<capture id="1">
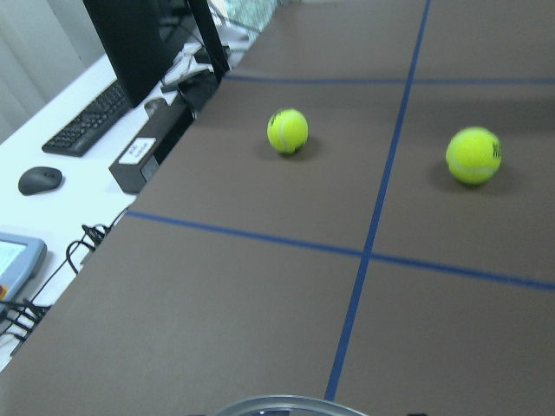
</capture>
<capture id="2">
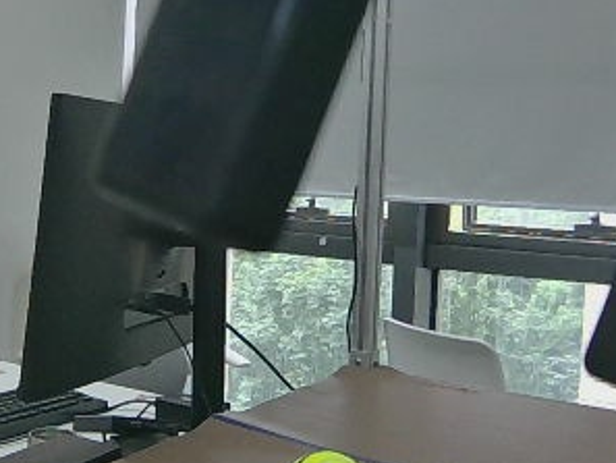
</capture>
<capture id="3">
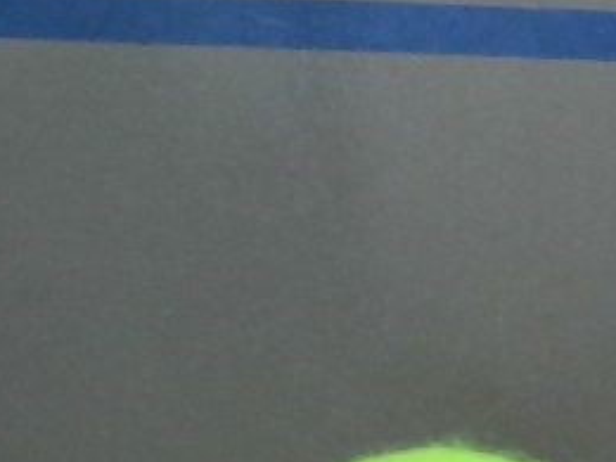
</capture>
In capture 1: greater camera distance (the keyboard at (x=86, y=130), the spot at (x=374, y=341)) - the keyboard at (x=86, y=130)
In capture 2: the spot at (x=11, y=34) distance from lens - 236.4cm
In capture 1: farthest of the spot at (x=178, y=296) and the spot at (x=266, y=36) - the spot at (x=266, y=36)
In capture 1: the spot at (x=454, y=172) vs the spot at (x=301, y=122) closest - the spot at (x=454, y=172)
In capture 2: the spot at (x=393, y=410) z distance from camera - 116.5cm
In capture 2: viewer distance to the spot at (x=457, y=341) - 207.5cm
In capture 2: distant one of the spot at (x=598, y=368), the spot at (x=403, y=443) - the spot at (x=403, y=443)
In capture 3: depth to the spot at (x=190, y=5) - 20.4cm
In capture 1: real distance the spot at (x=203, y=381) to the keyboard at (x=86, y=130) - 82.0cm
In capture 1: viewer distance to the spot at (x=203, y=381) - 48.8cm
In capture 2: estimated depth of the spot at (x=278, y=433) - 102.8cm
